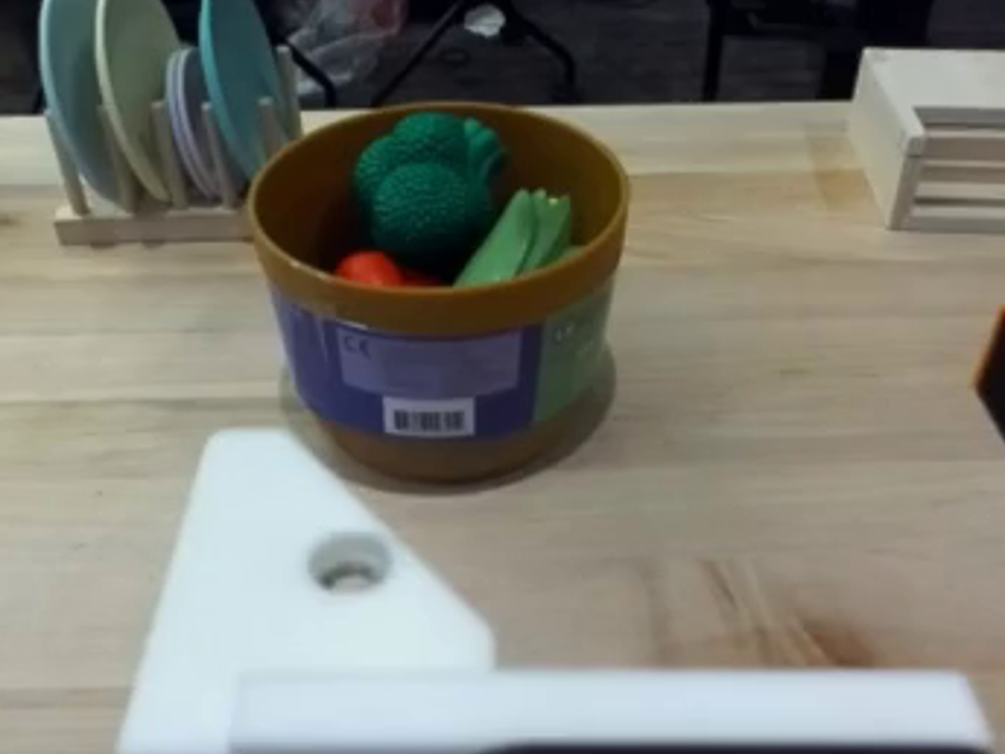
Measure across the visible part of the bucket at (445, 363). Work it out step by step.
Real span ≈ 12.0 cm
Opposite edges: (270, 293), (612, 293)
Span in pixels = 612 - 270 = 342 px
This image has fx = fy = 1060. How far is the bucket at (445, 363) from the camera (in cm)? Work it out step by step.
Distance = focal length * real span / span in pixels = 1060 * 12.0 / 342 = 37.2 cm
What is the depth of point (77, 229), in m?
0.540
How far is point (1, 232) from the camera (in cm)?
55.6
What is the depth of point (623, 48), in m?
2.950
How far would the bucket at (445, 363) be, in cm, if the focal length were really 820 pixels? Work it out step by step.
Distance = focal length * real span / span in pixels = 820 * 12.0 / 342 = 28.8 cm
